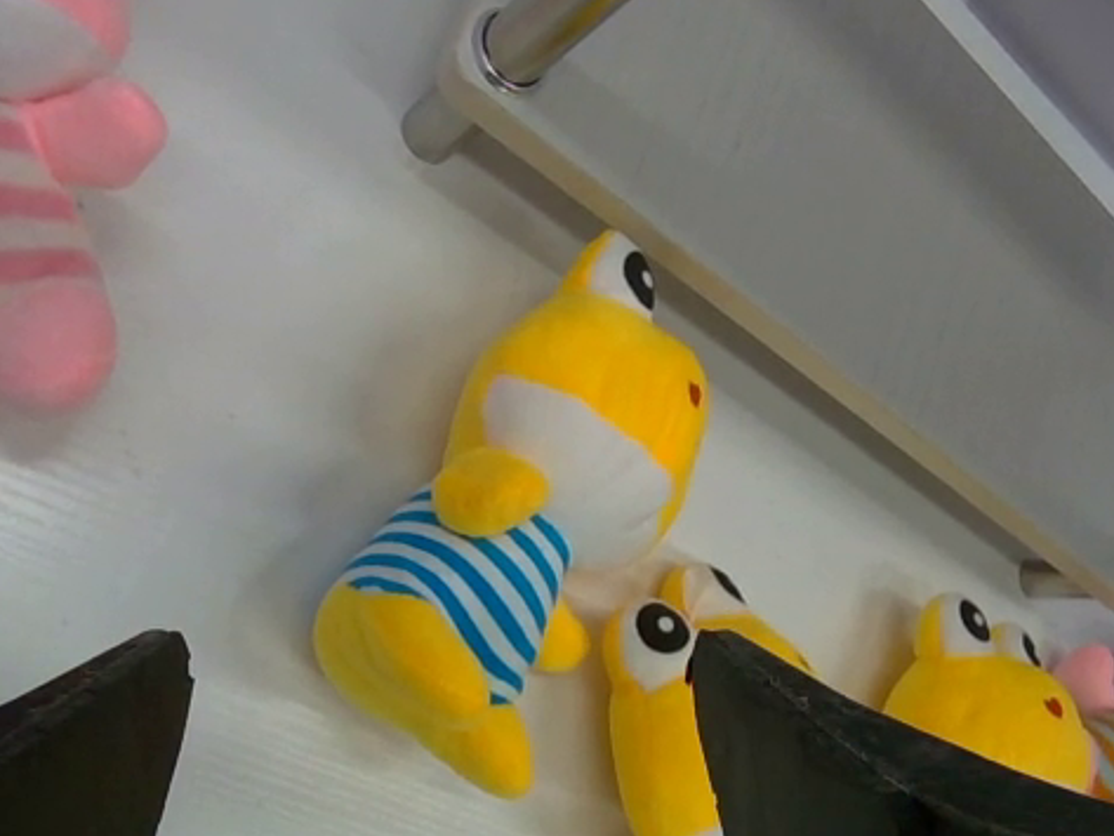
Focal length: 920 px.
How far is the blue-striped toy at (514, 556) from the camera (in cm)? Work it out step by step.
True size ≈ 16.7 cm
Edge pixels: (403, 728), (663, 330)
Size in the image = √((663 - 403)² + (728 - 330)²) = 475 px
Depth = focal length · true size / size in the image = 920 · 16.7 / 475 = 32.3 cm
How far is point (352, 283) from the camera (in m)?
0.358
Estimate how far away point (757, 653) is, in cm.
12.8
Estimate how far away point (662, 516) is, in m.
0.346
